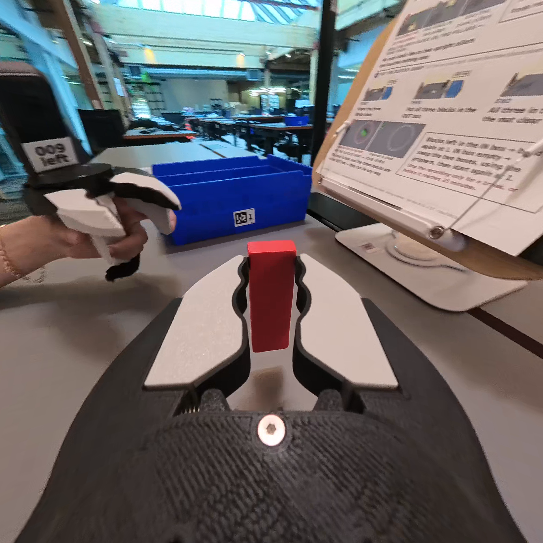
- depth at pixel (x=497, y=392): 18.6 cm.
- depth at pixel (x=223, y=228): 41.7 cm.
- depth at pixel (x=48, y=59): 459.8 cm.
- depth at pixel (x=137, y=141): 268.0 cm.
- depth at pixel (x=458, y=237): 18.9 cm.
